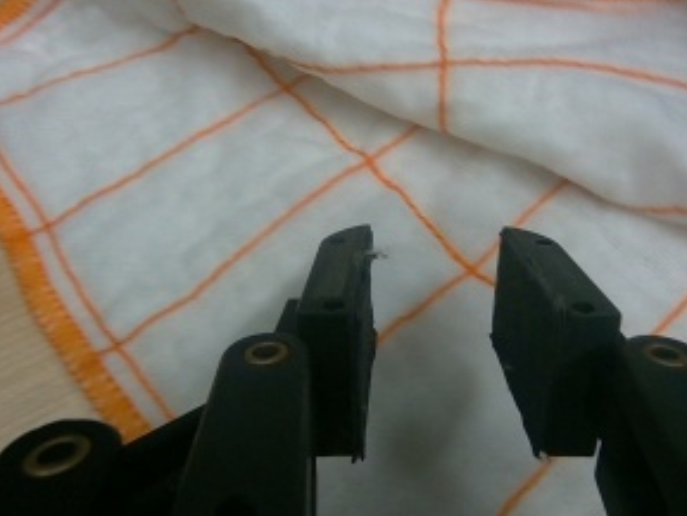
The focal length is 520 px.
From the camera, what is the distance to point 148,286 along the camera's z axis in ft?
0.461

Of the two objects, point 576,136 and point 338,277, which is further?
point 576,136

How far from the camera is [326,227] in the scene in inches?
5.76

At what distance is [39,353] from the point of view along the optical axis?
133 millimetres

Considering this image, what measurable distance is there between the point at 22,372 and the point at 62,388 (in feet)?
0.038

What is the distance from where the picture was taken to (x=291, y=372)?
0.068 metres

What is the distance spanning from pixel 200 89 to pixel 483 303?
0.381 ft

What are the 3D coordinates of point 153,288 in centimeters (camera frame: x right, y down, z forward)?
(-5.0, 0.8, 14.0)

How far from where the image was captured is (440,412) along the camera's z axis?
11.9 centimetres

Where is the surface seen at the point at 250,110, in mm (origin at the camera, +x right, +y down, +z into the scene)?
(-30, -48, 170)

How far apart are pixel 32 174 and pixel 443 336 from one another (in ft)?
0.426

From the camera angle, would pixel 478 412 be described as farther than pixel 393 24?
No

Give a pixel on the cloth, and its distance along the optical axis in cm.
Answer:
[478, 112], 14.0 cm

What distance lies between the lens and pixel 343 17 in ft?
0.494

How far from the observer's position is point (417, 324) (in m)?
0.130

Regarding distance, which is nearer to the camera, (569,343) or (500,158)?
(569,343)

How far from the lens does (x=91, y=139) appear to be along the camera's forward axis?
0.167m
